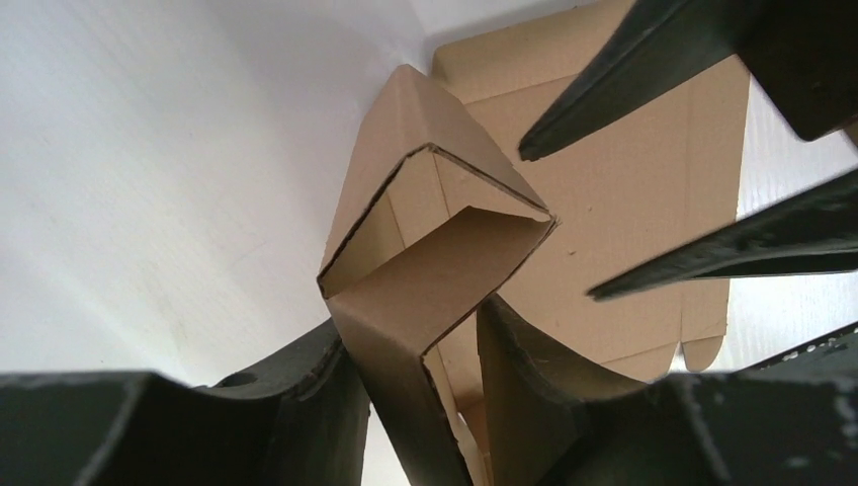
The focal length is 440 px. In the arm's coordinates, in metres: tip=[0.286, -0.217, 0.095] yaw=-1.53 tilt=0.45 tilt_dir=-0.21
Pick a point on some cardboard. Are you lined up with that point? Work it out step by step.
Cardboard: at (638, 187)
Where the gripper would land: (408, 206)
Error right in the picture ≈ 0.126 m
Error up in the picture ≈ 0.005 m
Picture right, in the arm's axes = (cos(yaw), sin(yaw)) = (cos(-1.53), sin(-1.53)) = (0.041, -0.999)
Picture up, in the arm's axes = (-sin(yaw), cos(yaw)) = (0.999, 0.041)
Move = error right × picture right + error up × picture up = 0.126 × (0.041, -0.999) + 0.005 × (0.999, 0.041) = (0.010, -0.126) m
New position = tip + move = (0.286, -0.217) + (0.010, -0.126) = (0.296, -0.343) m
Distance to move = √(0.010² + (-0.126)²) = 0.126 m
Lined up (within 0.02 m)? 0.126 ≥ 0.02, so no
